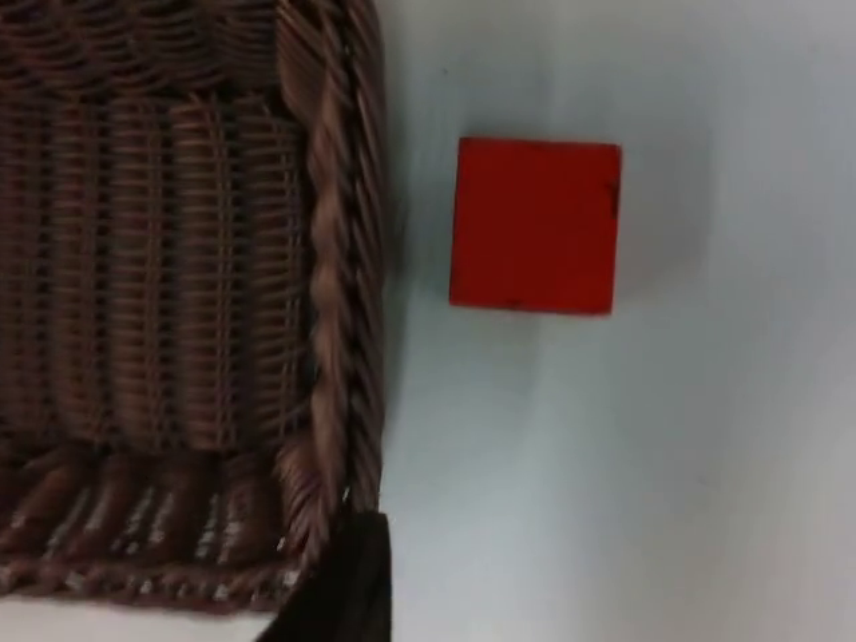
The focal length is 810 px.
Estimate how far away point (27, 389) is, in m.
0.293
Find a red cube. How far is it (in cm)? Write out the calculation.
Pixel: (537, 207)
Opposite edges: (530, 310), (541, 142)
Span in the image = √((541 − 530)² + (310 − 142)²) = 168 px
Actual span ≈ 4.9 cm
Distance from the camera = focal length × actual span / span in the image = 810 × 4.9 / 168 = 23.6 cm
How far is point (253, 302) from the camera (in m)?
0.284
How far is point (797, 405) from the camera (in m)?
0.275
